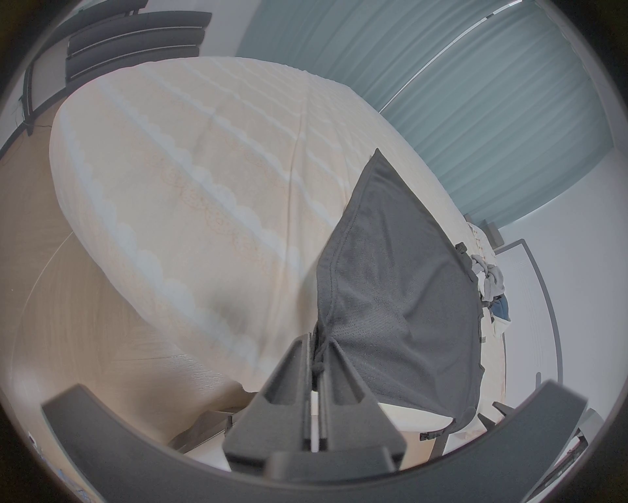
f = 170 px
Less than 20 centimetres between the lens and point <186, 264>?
yes

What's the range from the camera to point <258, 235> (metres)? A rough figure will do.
Point <258, 235> appears at a camera distance of 0.13 metres.

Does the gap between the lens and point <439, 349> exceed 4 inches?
yes

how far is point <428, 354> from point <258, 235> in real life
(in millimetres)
Taking depth into account, point <258, 235> and point <428, 354> are 245 millimetres apart.

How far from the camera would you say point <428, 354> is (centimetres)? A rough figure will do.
Point <428, 354> is at a depth of 17 centimetres.

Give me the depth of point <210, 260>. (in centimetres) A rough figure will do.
From the lens, point <210, 260> is about 10 centimetres away.

